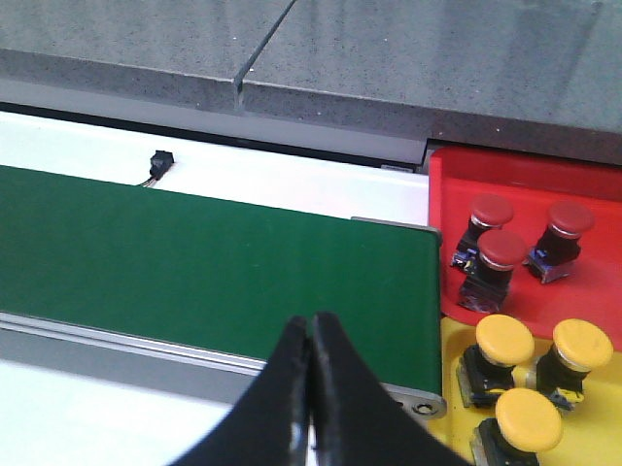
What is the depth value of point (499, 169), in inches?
21.9 in.

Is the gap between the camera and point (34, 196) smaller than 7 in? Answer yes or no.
No.

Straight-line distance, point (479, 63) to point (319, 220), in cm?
33.5 cm.

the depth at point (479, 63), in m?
0.596 m.

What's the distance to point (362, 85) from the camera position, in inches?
21.3 in.

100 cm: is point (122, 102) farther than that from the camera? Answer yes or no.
No.

